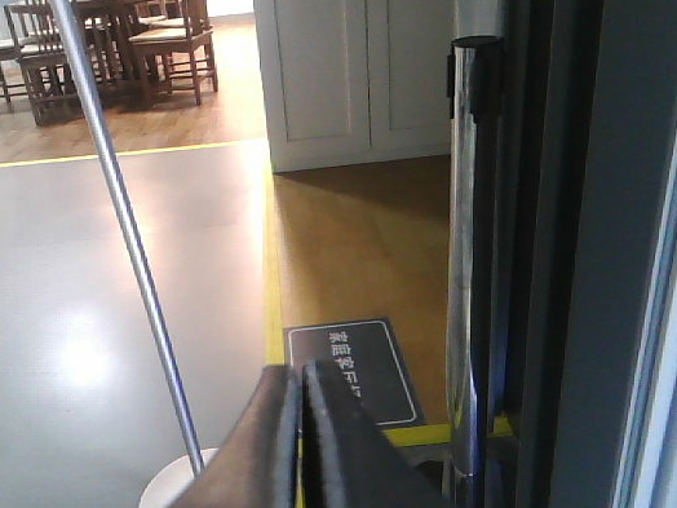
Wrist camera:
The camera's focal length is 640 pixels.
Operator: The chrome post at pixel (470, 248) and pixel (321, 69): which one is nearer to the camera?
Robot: chrome post at pixel (470, 248)
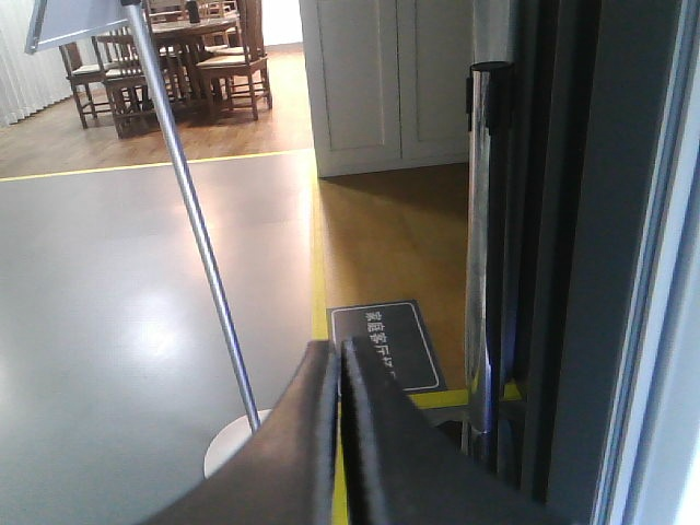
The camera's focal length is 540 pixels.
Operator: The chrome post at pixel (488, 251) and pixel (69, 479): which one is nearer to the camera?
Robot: chrome post at pixel (488, 251)
